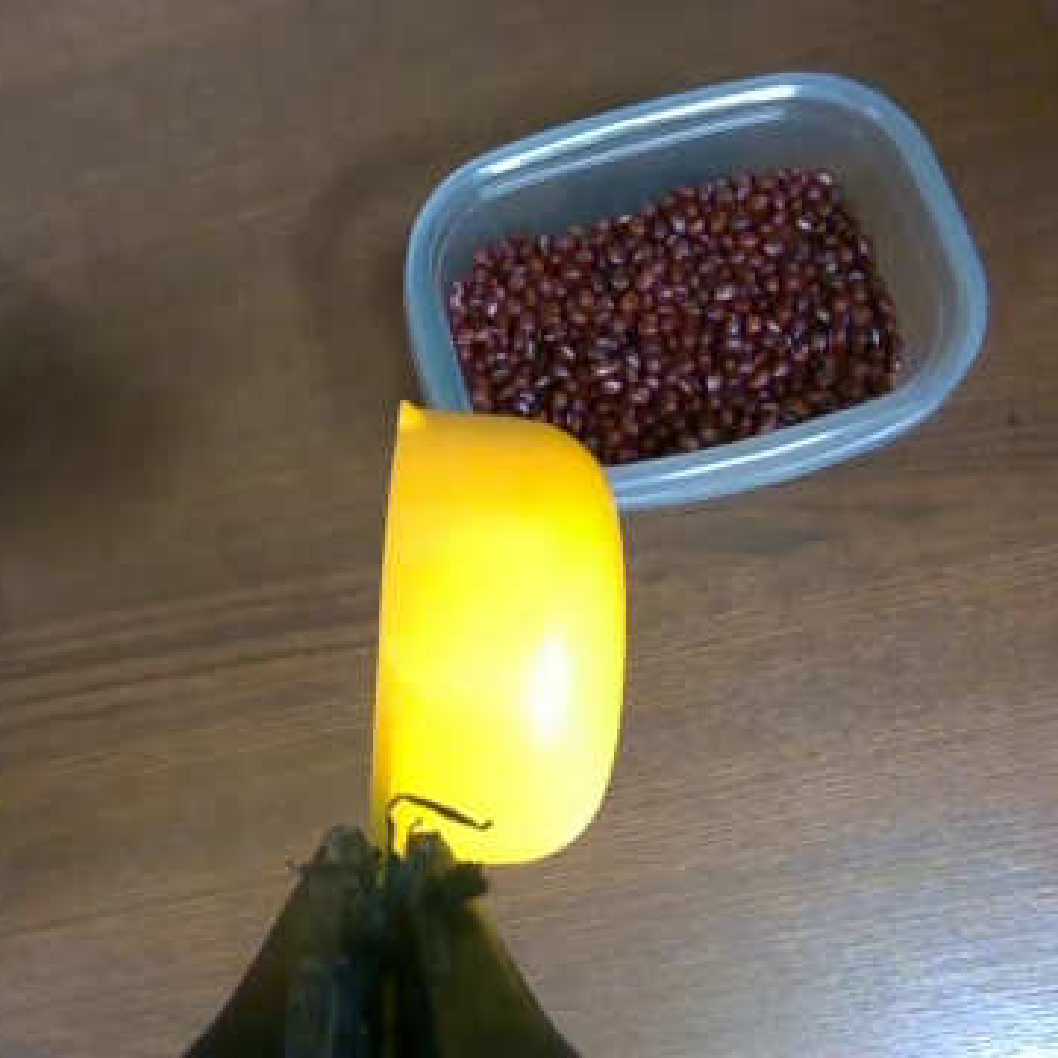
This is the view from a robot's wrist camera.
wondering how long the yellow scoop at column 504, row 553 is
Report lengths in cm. approximately 5.0 cm
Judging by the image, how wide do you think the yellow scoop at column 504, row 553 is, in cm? approximately 2.7 cm
